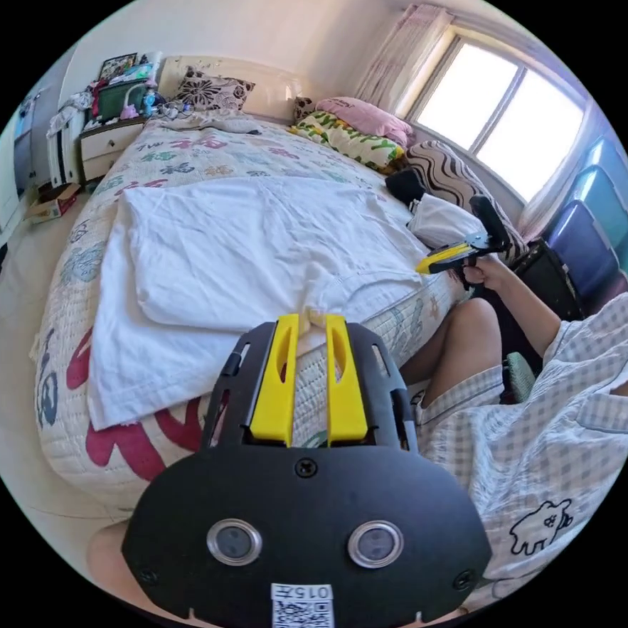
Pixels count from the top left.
Find the distance between the surface at x=193, y=222 and the camera.
9.2 in
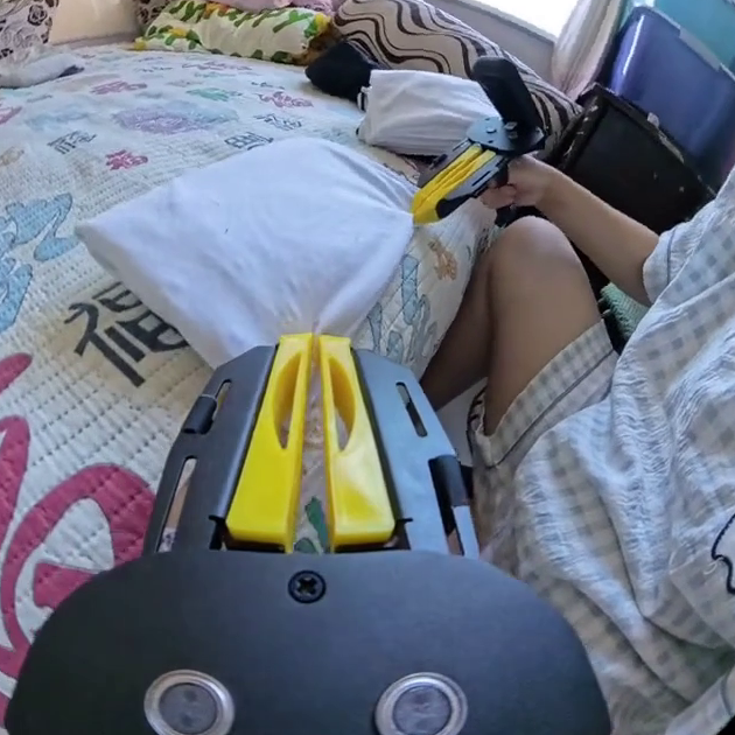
Find the distance between the surface at x=167, y=372 and the camera.
5.8 in
